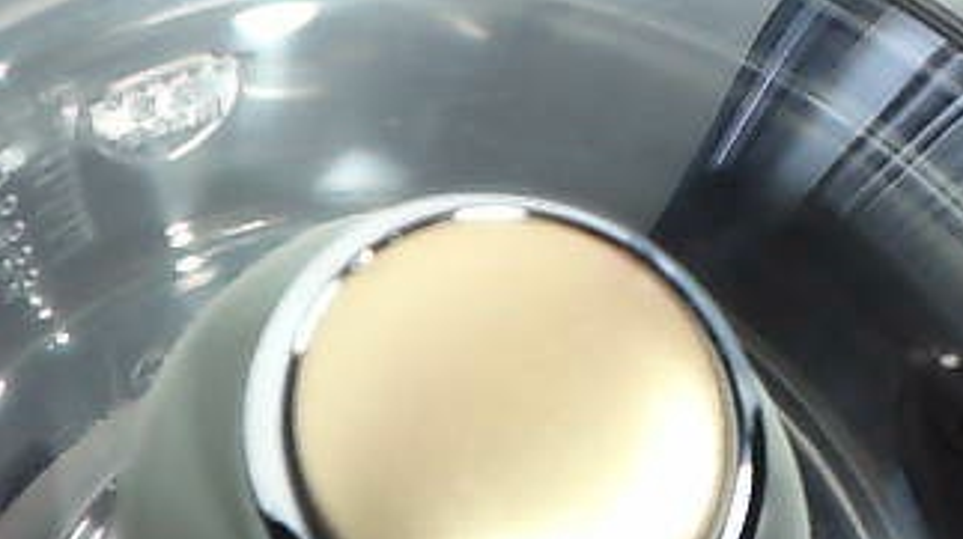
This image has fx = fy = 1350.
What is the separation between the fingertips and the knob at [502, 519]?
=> 0.017 m from the fingertips.
